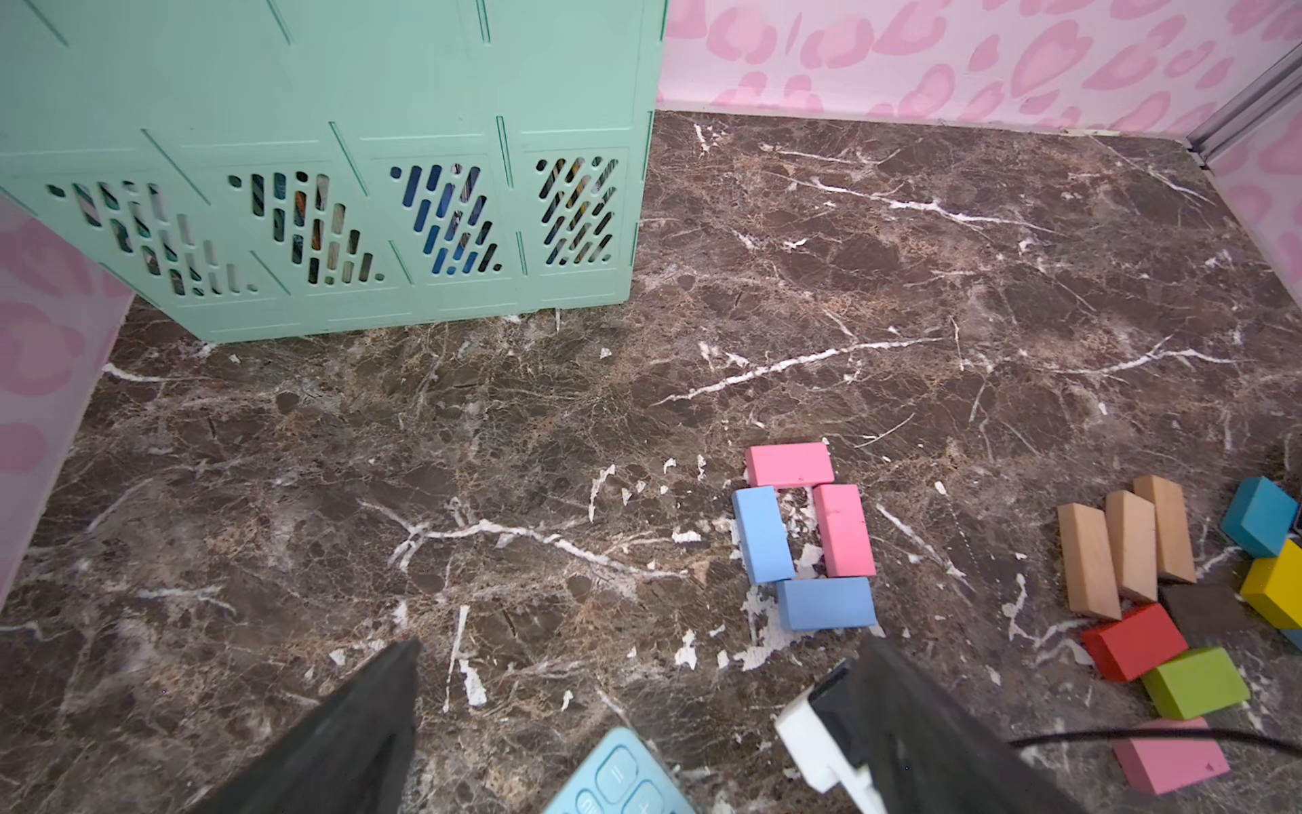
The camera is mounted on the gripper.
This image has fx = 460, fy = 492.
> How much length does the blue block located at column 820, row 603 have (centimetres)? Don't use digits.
six centimetres
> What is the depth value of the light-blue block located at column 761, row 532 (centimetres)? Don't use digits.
thirty-two centimetres
